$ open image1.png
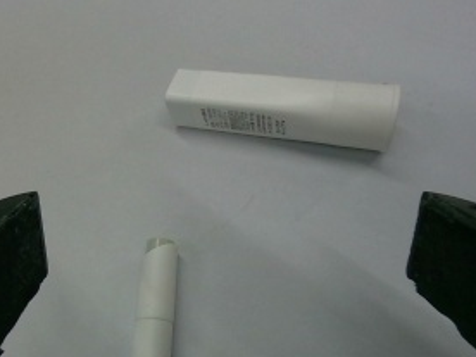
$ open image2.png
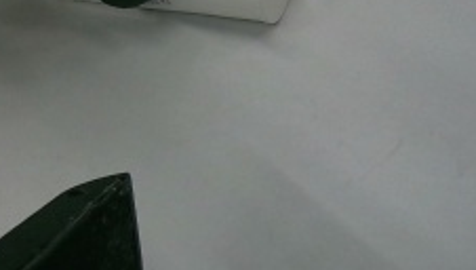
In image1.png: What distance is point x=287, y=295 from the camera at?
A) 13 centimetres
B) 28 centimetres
A
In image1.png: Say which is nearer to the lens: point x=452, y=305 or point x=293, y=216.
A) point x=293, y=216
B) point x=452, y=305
B
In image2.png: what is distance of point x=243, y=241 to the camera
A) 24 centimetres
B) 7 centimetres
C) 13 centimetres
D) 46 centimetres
C
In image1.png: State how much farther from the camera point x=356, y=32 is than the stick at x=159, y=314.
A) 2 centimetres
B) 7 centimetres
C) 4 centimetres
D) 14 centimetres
B
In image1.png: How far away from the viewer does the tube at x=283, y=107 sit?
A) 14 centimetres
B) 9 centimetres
A
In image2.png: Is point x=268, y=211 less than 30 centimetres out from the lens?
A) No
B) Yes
B
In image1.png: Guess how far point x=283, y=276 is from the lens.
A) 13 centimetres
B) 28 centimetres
A
